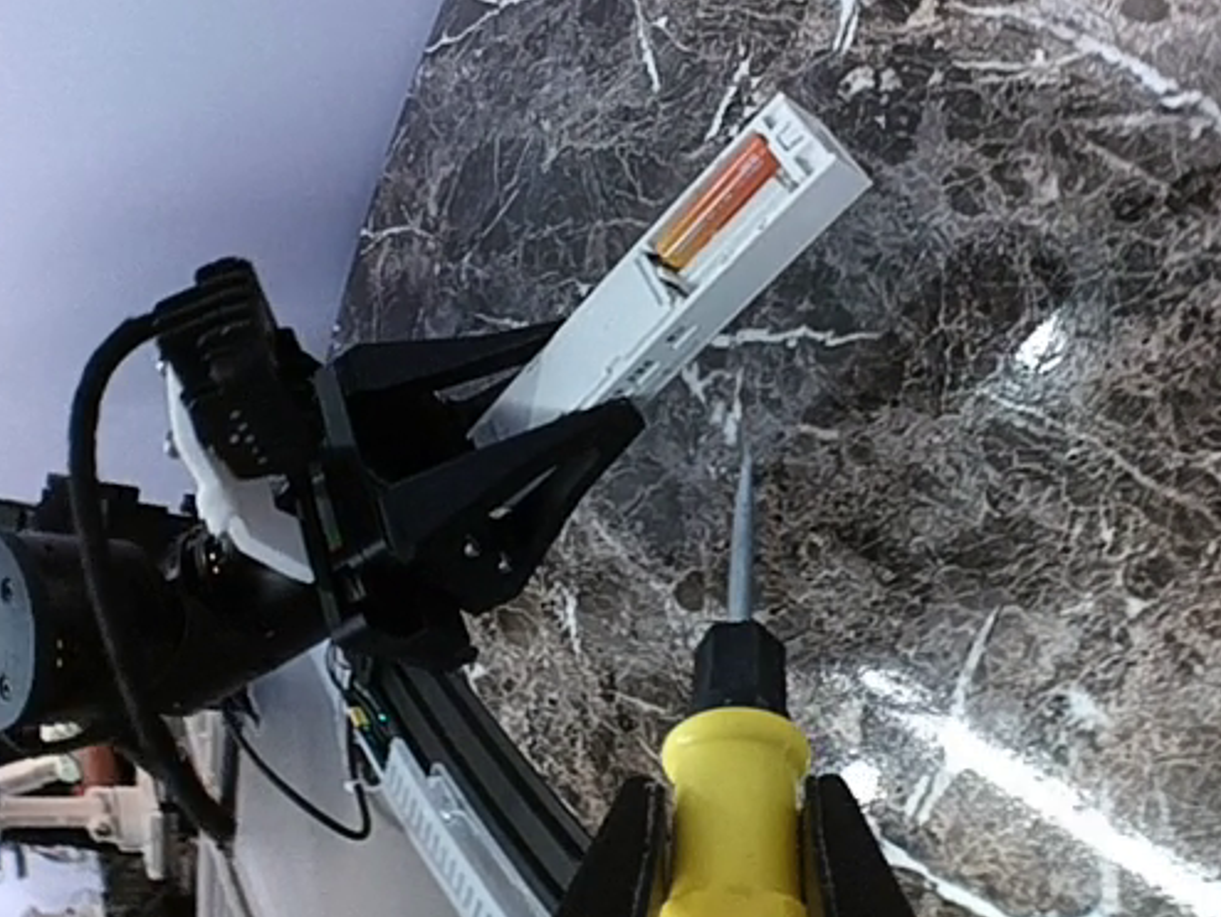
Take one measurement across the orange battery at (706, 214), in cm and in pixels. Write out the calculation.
Physical size ≈ 4.2 cm
Edges: (661, 261), (770, 149)
Apparent size = √((770 - 661)² + (261 - 149)²) = 156 px
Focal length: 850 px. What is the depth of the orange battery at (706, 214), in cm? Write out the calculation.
Distance = focal length · physical size / apparent size = 850 · 4.2 / 156 = 22.9 cm
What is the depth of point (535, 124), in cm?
46.7
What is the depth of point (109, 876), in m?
2.665
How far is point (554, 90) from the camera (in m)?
0.460
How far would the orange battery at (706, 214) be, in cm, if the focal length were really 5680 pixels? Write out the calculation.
Distance = focal length · physical size / apparent size = 5680 · 4.2 / 156 = 152.9 cm
